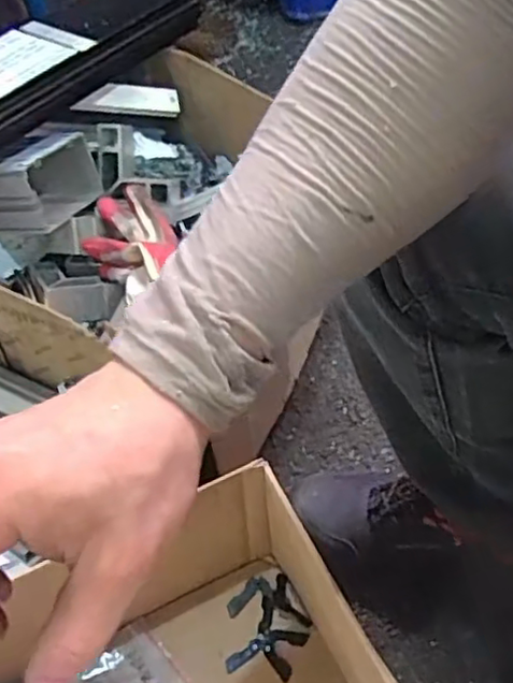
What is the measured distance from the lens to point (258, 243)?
10.75 inches

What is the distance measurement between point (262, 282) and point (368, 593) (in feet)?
1.654

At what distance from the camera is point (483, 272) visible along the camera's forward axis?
36.1cm

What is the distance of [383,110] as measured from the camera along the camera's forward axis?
277 mm

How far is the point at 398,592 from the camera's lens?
0.681 meters

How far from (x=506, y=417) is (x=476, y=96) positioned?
0.267 metres

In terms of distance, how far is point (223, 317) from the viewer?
26.6cm

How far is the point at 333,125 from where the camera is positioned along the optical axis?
283 millimetres

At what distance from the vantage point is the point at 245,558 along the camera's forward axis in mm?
706

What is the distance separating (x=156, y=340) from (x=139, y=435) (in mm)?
37

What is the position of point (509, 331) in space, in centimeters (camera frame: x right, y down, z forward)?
(14.6, -0.4, 39.9)

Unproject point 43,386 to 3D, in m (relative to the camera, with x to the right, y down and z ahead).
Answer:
(-0.225, 0.052, 0.743)

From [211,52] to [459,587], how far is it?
1167mm

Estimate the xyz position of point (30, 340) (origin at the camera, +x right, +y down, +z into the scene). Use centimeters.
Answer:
(-22.4, 0.4, 70.0)

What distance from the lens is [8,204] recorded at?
82.5 cm

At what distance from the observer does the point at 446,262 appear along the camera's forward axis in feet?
1.183
